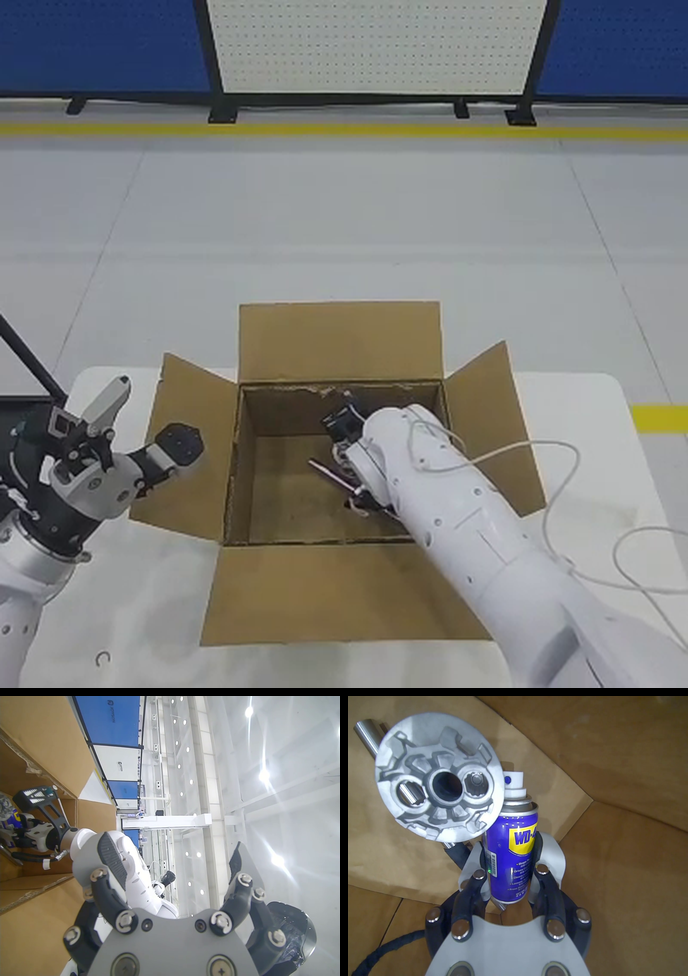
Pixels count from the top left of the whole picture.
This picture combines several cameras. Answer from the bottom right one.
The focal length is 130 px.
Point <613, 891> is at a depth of 10 cm.
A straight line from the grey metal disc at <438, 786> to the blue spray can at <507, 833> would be 5 cm long.
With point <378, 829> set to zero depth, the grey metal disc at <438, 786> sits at -5 cm.
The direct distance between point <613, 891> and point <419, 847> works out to 18 cm.
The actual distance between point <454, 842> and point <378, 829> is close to 10 cm.
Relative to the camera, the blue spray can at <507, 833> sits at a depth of 9 cm.
